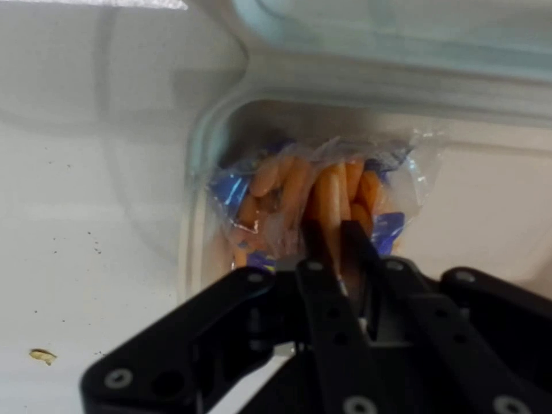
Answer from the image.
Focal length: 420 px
> Depth to point column 416, row 30, please. [centimeters]
14.1 centimeters
> Compute the norm of the vector from point column 183, row 183 to point column 529, row 206. [centimeters]
18.3 centimeters
> Checking: how far is point column 76, row 123 from point column 46, row 338 (centimeters)?
17.5 centimeters
> Depth reading at point column 183, row 183 (centimeters)?
20.6 centimeters
